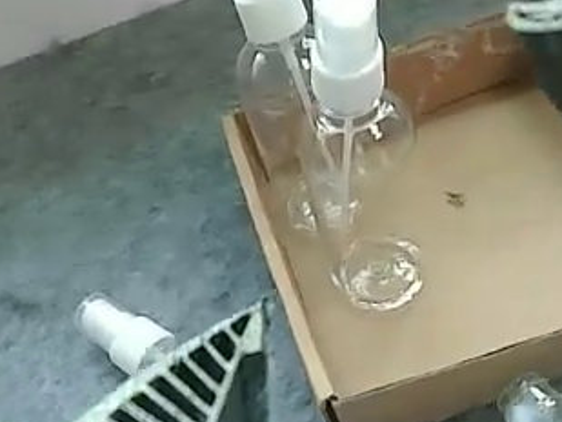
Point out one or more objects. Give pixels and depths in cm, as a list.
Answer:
- cardboard box [491,368]: 26.1 cm

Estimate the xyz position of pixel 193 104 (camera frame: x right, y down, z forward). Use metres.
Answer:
(-0.046, -0.056, 0.431)

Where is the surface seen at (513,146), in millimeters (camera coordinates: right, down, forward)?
(104, -29, 365)

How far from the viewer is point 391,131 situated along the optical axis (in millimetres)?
277

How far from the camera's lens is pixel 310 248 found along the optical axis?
35.2 cm

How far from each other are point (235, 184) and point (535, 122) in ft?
0.460

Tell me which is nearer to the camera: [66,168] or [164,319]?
[164,319]

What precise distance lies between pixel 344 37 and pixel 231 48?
0.237 metres

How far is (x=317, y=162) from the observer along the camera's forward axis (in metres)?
0.288

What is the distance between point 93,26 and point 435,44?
0.749ft

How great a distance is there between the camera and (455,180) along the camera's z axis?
1.179 feet

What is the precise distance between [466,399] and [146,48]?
11.40 inches

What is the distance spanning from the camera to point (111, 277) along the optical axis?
0.365m

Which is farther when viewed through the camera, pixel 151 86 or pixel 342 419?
pixel 151 86

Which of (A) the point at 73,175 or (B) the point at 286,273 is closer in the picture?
(B) the point at 286,273

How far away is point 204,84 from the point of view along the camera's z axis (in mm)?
440

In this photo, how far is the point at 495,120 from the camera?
376 millimetres

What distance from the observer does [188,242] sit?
0.369 metres
